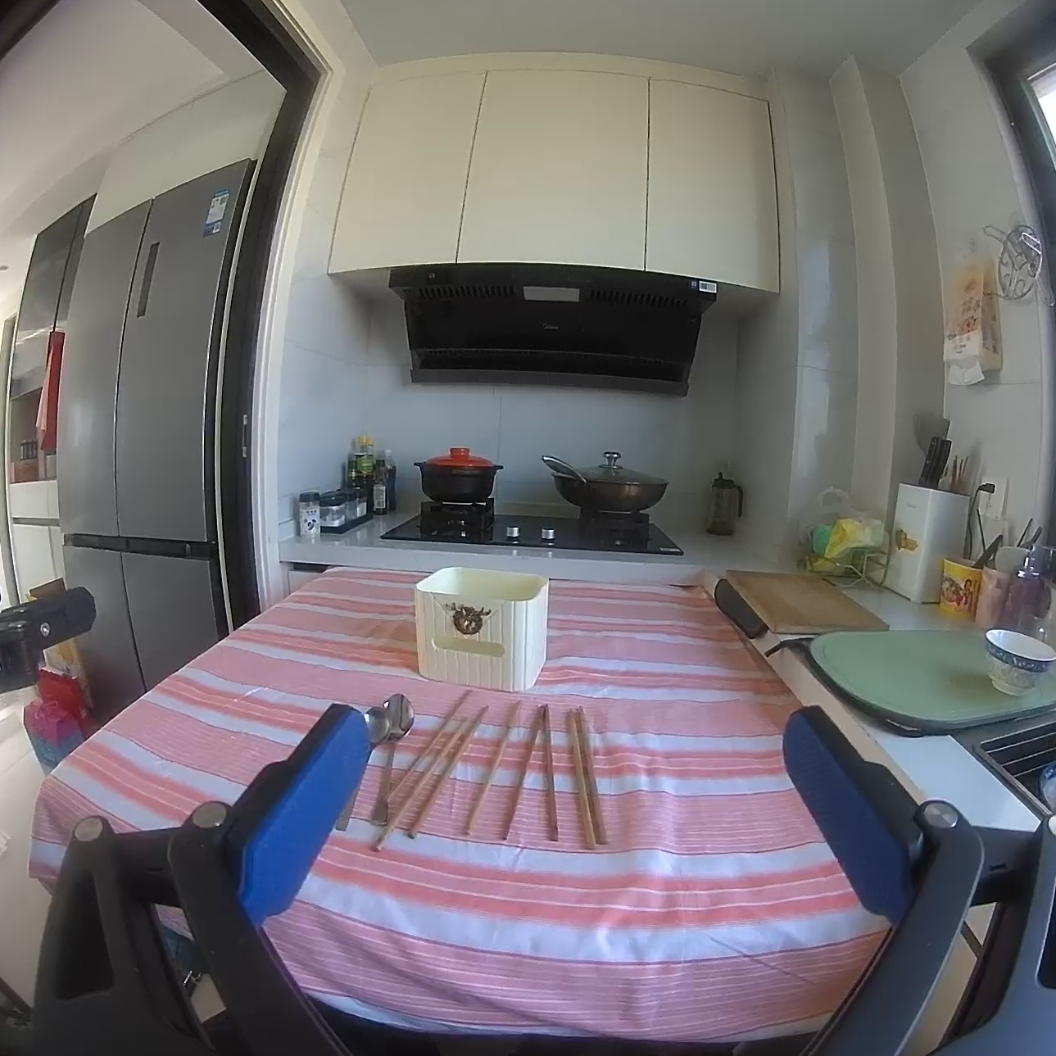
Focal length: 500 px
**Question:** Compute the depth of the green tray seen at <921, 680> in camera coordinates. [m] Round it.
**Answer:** Seen from the camera, the green tray seen at <921, 680> lies at a depth of 0.51m.

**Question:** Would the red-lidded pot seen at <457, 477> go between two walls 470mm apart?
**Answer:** Yes

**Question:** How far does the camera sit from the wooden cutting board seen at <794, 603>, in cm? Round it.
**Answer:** The distance from the camera to the wooden cutting board seen at <794, 603> is 80cm.

